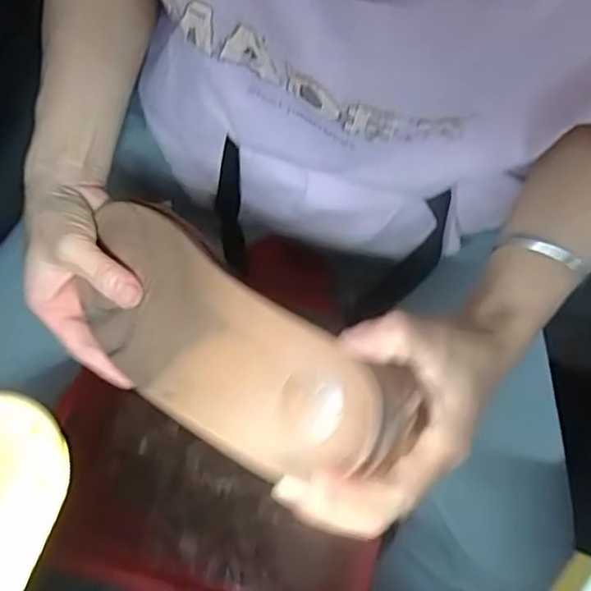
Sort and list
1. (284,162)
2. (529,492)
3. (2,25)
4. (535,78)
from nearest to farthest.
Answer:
(535,78) < (284,162) < (529,492) < (2,25)

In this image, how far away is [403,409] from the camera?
0.29 meters

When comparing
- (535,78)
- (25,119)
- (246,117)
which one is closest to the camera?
(535,78)

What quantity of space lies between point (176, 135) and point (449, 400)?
33.7cm

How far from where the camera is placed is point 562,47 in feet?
0.80

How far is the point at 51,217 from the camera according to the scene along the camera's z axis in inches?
15.45

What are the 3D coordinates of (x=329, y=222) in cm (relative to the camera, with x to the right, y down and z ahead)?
(2.7, -5.7, 48.1)

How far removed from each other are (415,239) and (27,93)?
0.91 metres

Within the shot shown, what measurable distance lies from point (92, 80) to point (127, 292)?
0.539 ft

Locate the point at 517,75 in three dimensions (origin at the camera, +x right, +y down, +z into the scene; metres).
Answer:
(0.096, -0.096, 0.267)

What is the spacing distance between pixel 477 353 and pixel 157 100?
0.35m

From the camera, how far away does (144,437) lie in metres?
1.04

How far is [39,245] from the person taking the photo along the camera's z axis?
386 mm

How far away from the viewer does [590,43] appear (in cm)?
23.8

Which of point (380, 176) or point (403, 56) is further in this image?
point (380, 176)

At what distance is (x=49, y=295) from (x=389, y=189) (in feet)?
0.79

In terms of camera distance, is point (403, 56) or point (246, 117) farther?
point (246, 117)

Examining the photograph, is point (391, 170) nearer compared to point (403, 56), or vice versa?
point (403, 56)

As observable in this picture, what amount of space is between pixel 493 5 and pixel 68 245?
0.27 meters

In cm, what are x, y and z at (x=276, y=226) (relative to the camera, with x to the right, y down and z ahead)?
(-1.6, -5.9, 51.9)

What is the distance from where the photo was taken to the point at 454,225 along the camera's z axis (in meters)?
0.48

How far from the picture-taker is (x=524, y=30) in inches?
9.69

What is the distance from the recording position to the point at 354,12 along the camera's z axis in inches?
10.86
